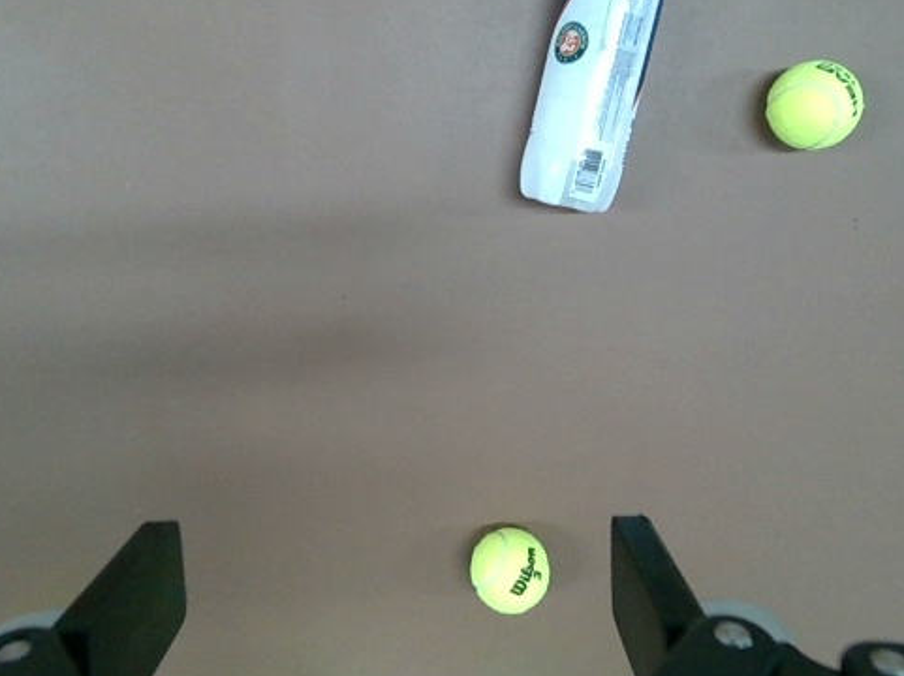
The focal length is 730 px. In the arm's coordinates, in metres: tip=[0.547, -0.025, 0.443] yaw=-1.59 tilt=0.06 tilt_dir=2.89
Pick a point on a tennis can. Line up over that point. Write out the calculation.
Tennis can: at (602, 61)
Going straight down, the gripper lands at: (435, 242)
Error right in the image ≈ 0.121 m
Error up in the image ≈ 0.139 m
Image right, in the arm's axes = (cos(yaw), sin(yaw)) = (cos(-1.59), sin(-1.59)) = (-0.019, -1.000)
Image up, in the arm's axes = (-sin(yaw), cos(yaw)) = (1.000, -0.019)
Move = error right · image right + error up · image up = 0.121 · (-0.019, -1.000) + 0.139 · (1.000, -0.019) = (0.137, -0.124) m
New position = tip + move = (0.547, -0.025) + (0.137, -0.124) = (0.684, -0.149) m
Length of the move = √(0.137² + (-0.124)²) = 0.185 m
Lined up to begin with (within 0.02 m)? 0.185 ≥ 0.02, so no
